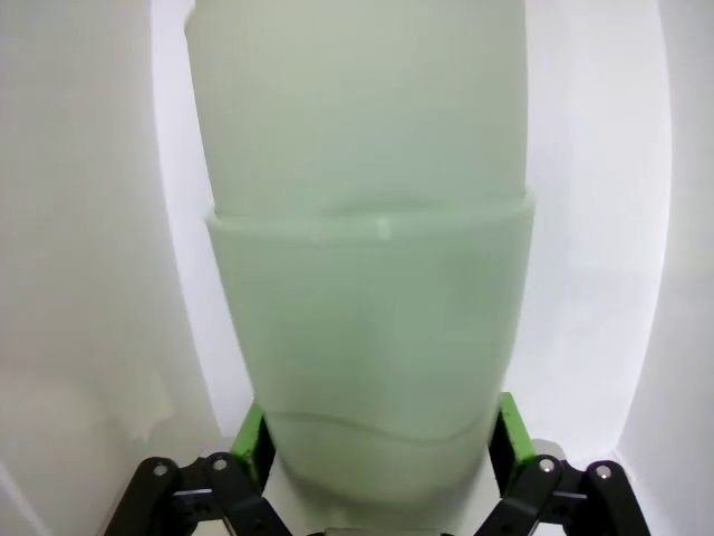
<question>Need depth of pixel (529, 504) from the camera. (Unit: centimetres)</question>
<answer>around 7.9 cm</answer>
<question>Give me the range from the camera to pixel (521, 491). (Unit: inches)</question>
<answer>around 3.3 in</answer>
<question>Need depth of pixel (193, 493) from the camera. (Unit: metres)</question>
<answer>around 0.087 m</answer>
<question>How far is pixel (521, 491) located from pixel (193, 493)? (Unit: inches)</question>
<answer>around 3.2 in</answer>
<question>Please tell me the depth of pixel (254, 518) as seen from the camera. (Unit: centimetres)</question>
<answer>around 7.8 cm</answer>
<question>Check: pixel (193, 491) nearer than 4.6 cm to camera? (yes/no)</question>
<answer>no</answer>
